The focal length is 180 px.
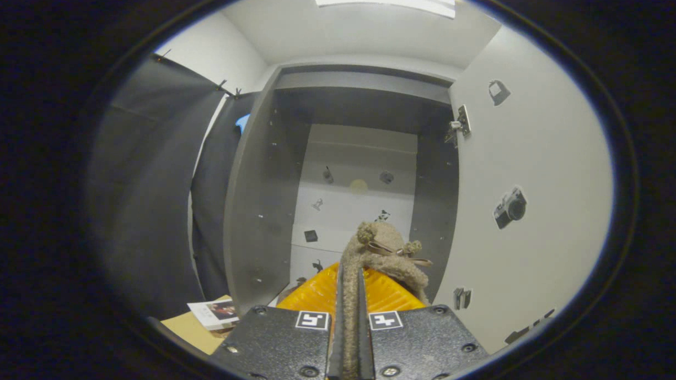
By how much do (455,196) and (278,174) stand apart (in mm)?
374

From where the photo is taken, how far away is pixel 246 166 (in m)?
0.285

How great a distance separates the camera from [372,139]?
522 mm

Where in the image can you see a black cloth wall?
(150, 202)

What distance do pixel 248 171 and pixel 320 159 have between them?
27.4 centimetres

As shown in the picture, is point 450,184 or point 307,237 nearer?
point 450,184

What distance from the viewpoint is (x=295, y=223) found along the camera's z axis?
51.5 cm

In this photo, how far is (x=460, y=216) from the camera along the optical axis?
0.229 m

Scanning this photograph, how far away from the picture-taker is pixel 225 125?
814 millimetres

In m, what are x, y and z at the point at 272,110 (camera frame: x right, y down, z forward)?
(-0.141, -0.193, 0.320)

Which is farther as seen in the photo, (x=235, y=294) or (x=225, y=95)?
(x=225, y=95)

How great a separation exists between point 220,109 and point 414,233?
1.280 meters

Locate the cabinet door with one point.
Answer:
[536,202]

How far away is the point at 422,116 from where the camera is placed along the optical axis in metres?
0.387

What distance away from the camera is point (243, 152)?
0.268m

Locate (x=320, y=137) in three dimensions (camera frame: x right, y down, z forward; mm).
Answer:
(-57, -192, 542)

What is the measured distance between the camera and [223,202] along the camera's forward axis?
73.8 centimetres

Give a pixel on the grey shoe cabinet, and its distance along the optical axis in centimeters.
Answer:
(255, 213), 32.7 centimeters

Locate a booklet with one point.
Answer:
[213, 313]

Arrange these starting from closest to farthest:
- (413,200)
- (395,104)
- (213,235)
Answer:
(395,104) → (413,200) → (213,235)

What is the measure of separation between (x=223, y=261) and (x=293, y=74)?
3.082 feet

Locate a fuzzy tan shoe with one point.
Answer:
(385, 252)
